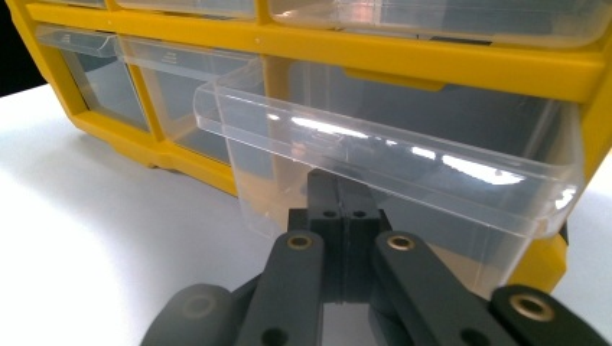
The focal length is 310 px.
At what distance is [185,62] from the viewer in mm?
168

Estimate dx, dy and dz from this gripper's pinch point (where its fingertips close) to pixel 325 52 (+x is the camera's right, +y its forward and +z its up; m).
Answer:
(-0.001, 0.010, 0.056)

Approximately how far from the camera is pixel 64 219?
215mm

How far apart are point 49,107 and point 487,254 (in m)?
0.470

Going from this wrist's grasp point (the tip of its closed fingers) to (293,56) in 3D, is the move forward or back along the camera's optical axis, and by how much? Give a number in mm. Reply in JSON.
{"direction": "forward", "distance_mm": 20}

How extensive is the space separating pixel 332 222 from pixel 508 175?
0.041 meters

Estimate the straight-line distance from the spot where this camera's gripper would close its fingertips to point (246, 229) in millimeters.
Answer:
105

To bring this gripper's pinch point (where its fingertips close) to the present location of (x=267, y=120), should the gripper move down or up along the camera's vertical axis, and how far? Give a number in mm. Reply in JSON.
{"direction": "up", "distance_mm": 24}

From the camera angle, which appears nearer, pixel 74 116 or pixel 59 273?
pixel 59 273

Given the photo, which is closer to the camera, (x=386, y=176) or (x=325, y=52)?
(x=386, y=176)

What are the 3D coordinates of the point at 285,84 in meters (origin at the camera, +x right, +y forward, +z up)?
(-0.009, 0.150, 0.043)

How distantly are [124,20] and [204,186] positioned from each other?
119 millimetres

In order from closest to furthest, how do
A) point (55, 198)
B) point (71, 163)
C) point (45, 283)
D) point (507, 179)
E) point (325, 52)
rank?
point (507, 179)
point (325, 52)
point (45, 283)
point (55, 198)
point (71, 163)

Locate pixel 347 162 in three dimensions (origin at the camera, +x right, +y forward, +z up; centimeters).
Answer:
(1.1, 8.4, 0.3)

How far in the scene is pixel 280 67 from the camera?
142mm

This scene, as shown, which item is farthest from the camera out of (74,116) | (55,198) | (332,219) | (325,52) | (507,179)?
(74,116)

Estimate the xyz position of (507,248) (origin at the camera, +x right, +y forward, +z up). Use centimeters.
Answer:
(5.2, 7.9, -1.9)

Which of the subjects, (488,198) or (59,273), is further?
(59,273)

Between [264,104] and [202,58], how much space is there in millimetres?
91

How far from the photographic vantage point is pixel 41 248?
19.5 cm

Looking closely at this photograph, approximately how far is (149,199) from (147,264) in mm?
62

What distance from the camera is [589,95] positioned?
0.084m

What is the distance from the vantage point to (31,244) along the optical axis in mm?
198

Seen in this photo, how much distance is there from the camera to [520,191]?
0.061 m

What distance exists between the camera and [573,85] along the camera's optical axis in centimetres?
8.5

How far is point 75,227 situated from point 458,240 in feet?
0.764

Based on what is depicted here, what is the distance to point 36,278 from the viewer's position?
17.7 cm
